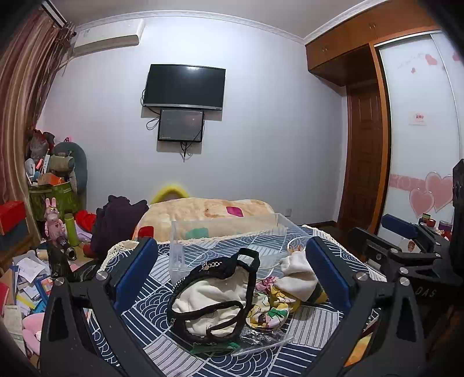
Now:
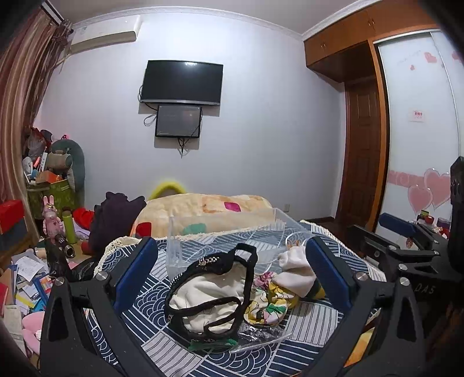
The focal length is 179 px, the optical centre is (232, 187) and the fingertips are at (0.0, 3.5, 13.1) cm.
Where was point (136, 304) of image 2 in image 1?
[139, 307]
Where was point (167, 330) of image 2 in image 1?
[170, 333]
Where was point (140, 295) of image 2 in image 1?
[142, 299]
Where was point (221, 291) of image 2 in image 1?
[223, 295]
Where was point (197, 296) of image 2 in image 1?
[199, 300]
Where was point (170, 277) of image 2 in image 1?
[173, 281]
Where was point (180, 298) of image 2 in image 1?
[183, 302]
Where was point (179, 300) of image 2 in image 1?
[182, 304]
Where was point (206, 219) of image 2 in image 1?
[209, 224]
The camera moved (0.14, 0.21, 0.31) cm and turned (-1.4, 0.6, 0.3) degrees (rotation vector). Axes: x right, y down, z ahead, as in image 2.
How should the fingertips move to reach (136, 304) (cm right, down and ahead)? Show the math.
In image 1: (139, 307)
Lens distortion: too large to triangulate
Estimated depth ~ 20.8 cm
Right of the camera ~ -15.2 cm
Down from the camera ~ 18.6 cm
From the fingertips = (right, down, depth) - fingertips = (-15.2, 18.6, 20.8) - (0.0, 3.5, 13.1) = (-15.2, 15.1, 7.7) cm
Between the fingers? no
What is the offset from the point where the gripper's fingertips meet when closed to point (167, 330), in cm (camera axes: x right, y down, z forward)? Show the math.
In image 1: (170, 333)
Lens distortion: too large to triangulate
Estimated depth ~ 17.4 cm
Right of the camera ~ -8.9 cm
Down from the camera ~ 19.6 cm
From the fingertips = (right, down, depth) - fingertips = (-8.9, 19.6, 17.4) - (0.0, 3.5, 13.1) = (-8.9, 16.1, 4.3) cm
Between the fingers? no
